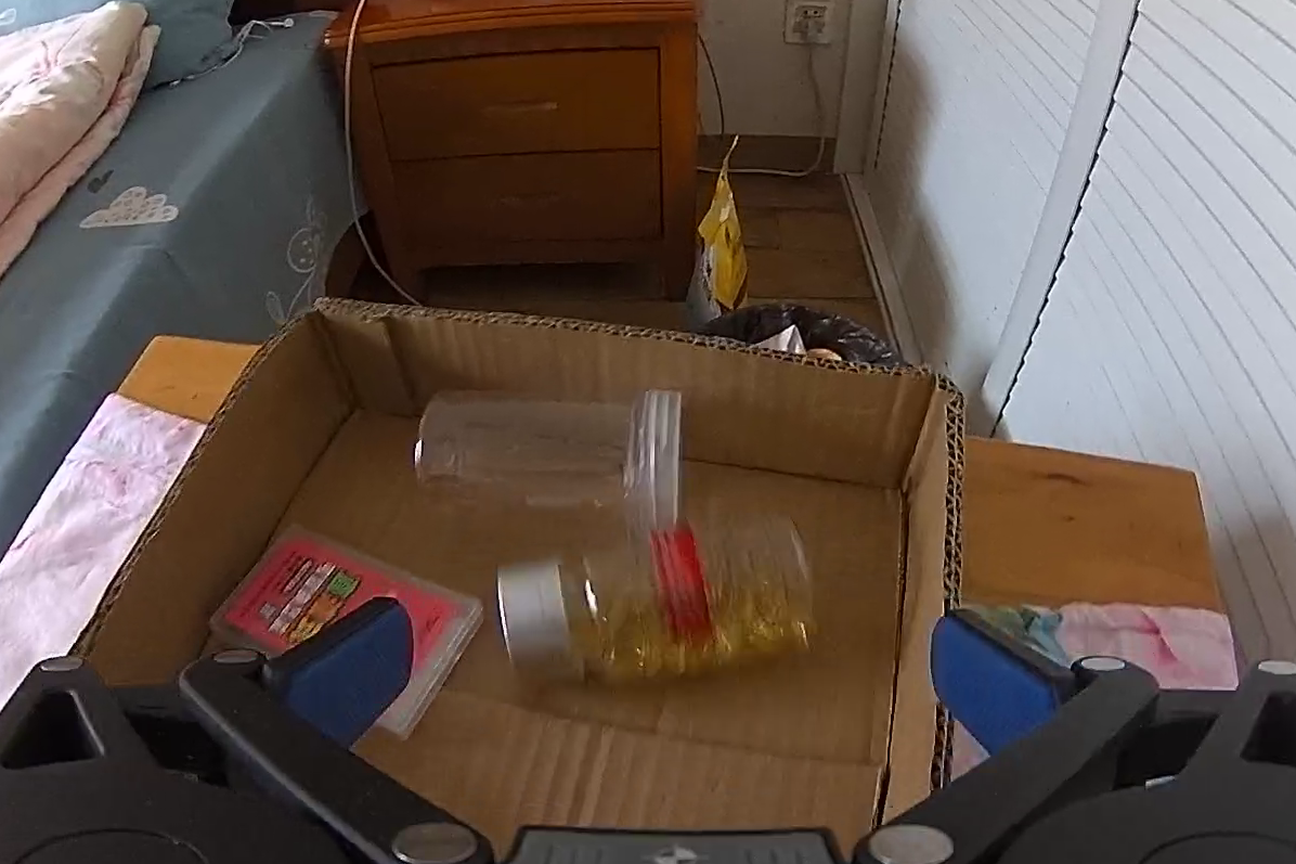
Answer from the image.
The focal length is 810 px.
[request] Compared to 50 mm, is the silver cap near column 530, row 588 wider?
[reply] No
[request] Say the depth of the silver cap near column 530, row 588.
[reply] Approx. 237 mm
